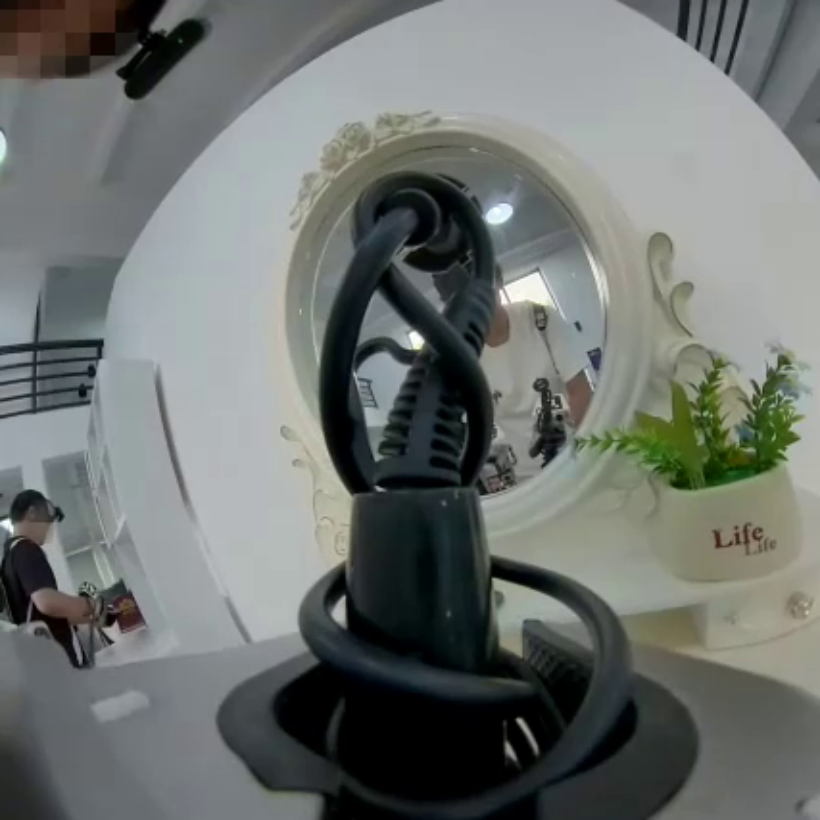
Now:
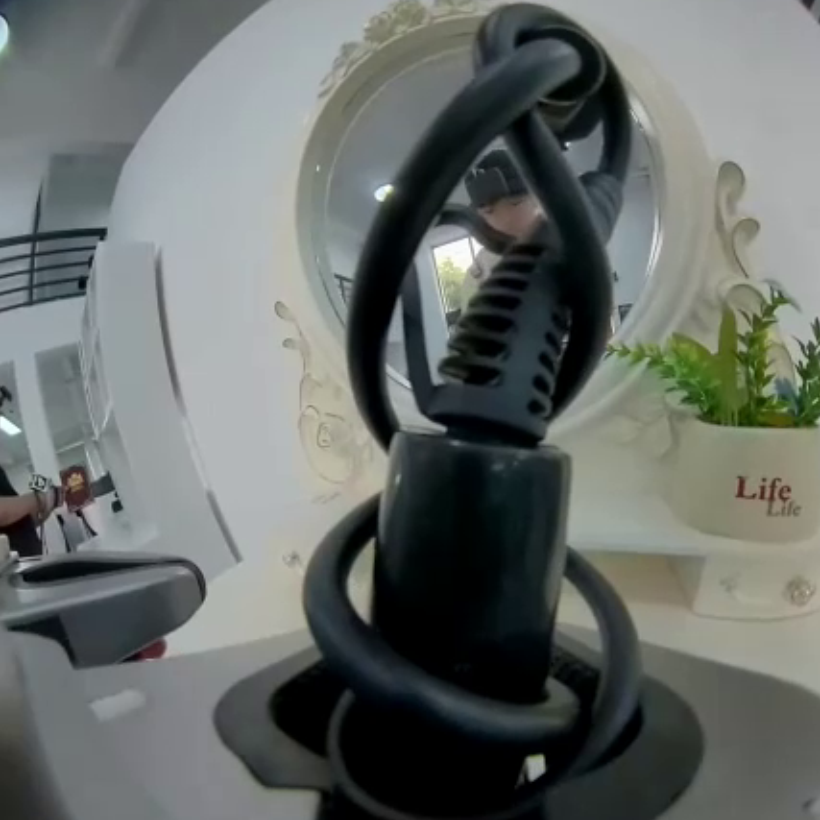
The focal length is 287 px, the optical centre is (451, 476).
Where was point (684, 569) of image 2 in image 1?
[690, 616]
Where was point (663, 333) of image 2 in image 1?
[625, 414]
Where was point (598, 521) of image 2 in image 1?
[602, 591]
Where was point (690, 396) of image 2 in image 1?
[659, 466]
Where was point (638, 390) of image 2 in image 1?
[615, 466]
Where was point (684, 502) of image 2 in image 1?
[674, 559]
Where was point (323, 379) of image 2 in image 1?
[335, 493]
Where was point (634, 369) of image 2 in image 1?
[606, 452]
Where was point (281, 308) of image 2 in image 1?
[286, 430]
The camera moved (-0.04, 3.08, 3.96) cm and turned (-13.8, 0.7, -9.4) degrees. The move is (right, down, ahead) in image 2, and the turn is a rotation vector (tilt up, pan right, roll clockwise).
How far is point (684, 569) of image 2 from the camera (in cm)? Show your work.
Match in image 1: (690, 616)
Lens distortion: too large to triangulate
Depth ≈ 22.1 cm
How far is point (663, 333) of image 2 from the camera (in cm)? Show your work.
Match in image 1: (625, 414)
Lens distortion: too large to triangulate
Depth ≈ 21.5 cm
